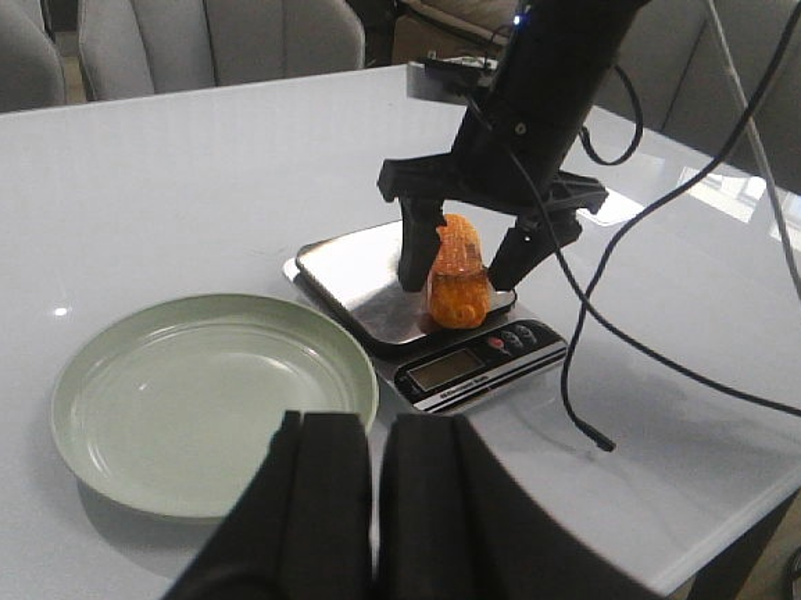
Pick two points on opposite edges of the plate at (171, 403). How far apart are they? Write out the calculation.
Physical span ~ 19.2 cm
Opposite edges: (76, 475), (332, 321)
Span in the image = sqrt((332 - 76)**2 + (475 - 321)**2) = 299 px
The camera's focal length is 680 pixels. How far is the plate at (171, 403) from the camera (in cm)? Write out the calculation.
Distance from the camera = focal length * physical span / span in the image = 680 * 19.2 / 299 = 43.7 cm
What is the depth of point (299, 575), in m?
0.076
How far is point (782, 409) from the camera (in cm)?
50.1
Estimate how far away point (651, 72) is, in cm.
111.2
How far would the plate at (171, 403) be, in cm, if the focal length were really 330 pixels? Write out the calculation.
Distance from the camera = focal length * physical span / span in the image = 330 * 19.2 / 299 = 21.2 cm
